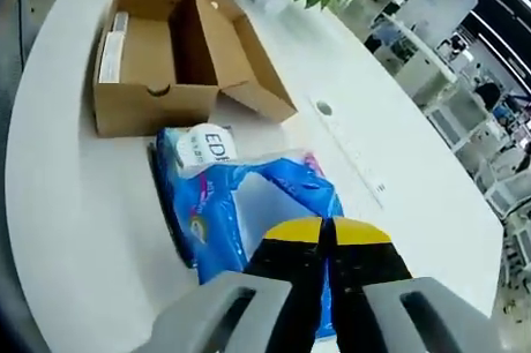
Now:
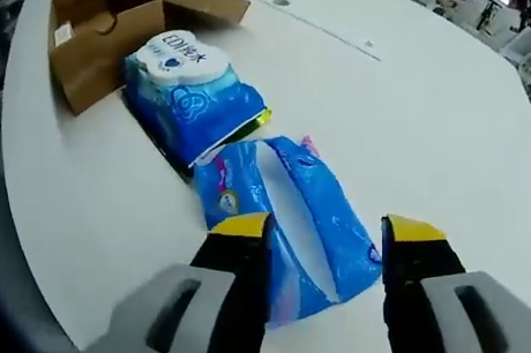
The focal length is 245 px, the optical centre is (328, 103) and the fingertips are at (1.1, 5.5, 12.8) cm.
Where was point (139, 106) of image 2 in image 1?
[162, 181]
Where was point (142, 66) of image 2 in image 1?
[178, 158]
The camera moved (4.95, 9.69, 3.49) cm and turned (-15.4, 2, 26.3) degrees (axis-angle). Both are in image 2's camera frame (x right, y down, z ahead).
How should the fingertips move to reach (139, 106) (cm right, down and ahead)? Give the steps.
Match in image 1: (162, 181)
Lens distortion: too large to triangulate
Depth ≈ 19.3 cm
Right of the camera ≈ -19.2 cm
Down from the camera ≈ 0.4 cm
From the fingertips = (right, down, depth) − fingertips = (-19.2, 0.4, 19.3) − (1.1, 5.5, 12.8) = (-20.3, -5.1, 6.5) cm
Would closing now pinch that exact spot? no
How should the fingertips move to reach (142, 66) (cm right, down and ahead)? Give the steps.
Match in image 1: (178, 158)
Lens distortion: too large to triangulate
Depth ≈ 17.4 cm
Right of the camera ≈ -17.0 cm
Down from the camera ≈ -3.4 cm
From the fingertips = (right, down, depth) − fingertips = (-17.0, -3.4, 17.4) − (1.1, 5.5, 12.8) = (-18.1, -8.9, 4.6) cm
Would closing now pinch that exact spot? no
